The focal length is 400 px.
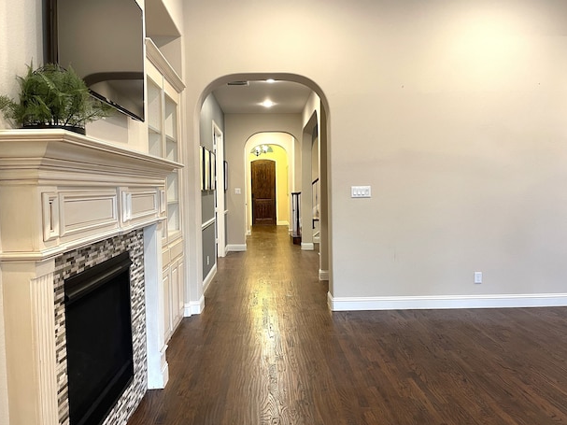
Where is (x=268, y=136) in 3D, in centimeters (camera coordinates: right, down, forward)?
(-38, -193, 1007)

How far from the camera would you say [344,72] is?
384 cm

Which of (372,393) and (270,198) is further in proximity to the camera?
(270,198)

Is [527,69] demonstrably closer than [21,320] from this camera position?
No

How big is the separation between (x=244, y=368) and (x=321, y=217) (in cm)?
283

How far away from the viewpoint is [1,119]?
3.82 ft

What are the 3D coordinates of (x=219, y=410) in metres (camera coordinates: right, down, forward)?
(-0.35, 1.09, 2.20)

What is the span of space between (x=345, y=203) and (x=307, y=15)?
1838mm

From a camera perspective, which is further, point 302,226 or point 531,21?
point 302,226

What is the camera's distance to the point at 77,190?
4.49 ft

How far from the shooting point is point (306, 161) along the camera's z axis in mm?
8233

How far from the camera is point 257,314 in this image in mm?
3873

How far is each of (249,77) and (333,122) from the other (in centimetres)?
95

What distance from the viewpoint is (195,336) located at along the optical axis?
10.8 feet

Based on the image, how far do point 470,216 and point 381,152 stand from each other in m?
1.09

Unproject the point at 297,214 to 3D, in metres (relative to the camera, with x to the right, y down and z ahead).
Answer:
(0.32, 0.04, 9.15)

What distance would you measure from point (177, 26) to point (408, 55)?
2185 mm

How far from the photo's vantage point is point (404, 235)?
12.9ft

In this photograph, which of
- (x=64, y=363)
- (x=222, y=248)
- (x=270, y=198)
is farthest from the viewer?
(x=270, y=198)

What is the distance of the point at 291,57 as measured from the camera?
12.5 feet

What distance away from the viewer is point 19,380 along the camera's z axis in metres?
1.17

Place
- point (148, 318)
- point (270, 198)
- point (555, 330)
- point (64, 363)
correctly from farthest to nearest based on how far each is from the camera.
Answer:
1. point (270, 198)
2. point (555, 330)
3. point (148, 318)
4. point (64, 363)

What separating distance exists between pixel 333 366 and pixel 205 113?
3975mm
